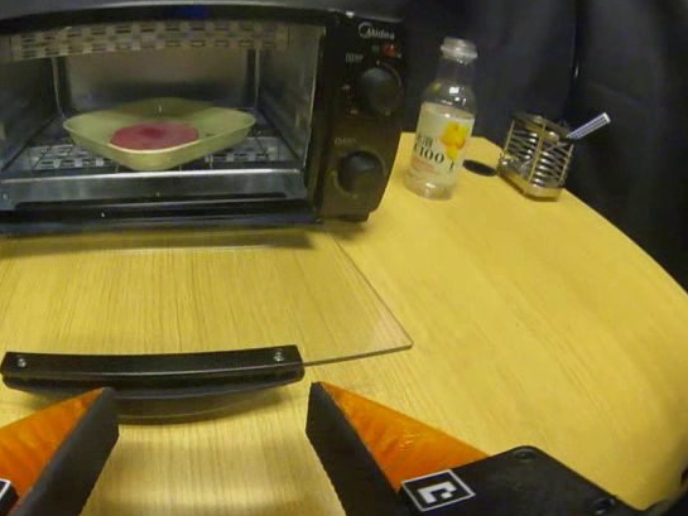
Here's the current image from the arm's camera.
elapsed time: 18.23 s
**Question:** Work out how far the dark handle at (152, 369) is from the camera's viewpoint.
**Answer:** 151 millimeters

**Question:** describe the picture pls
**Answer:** A gripper with orange pads faces an open black toaster oven on a wood-look table, with a pale tray inside and a bottle and metal holder off to the right.

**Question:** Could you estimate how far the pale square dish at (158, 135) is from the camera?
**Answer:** 303 millimeters

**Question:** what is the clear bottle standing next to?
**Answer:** the toaster oven

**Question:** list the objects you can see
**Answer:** toaster oven, tray, pink round item, bottle, wire holder, table, gripper

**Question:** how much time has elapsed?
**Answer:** 18.23 s

